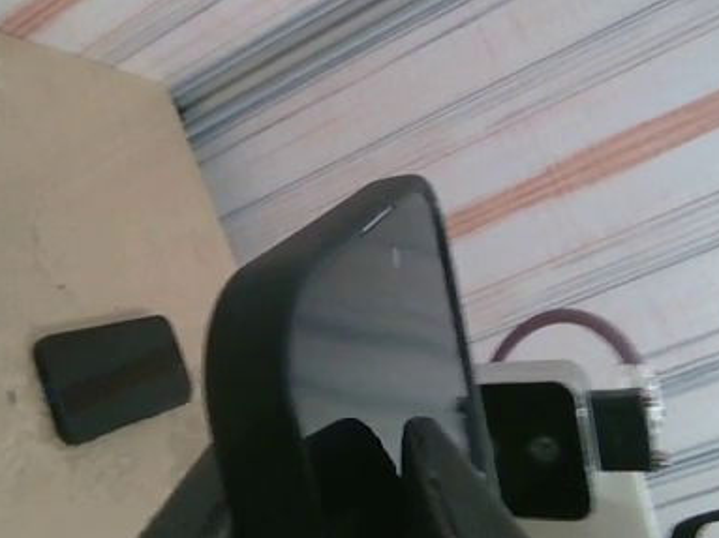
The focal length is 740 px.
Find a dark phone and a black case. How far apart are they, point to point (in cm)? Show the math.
Dark phone: pixel (115, 375), depth ~ 52.3 cm
Black case: pixel (252, 418), depth ~ 7.3 cm
Offset across the image ~ 17.0 cm
Depth offset = 52.3 - 7.3 = 45.0 cm
Total distance = sqrt(offset across the image**2 + depth offset**2) = sqrt(17.0**2 + 45.0**2) = 48.1 cm
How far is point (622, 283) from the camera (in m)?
0.727
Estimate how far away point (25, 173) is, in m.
0.545
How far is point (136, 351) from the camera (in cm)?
55.5
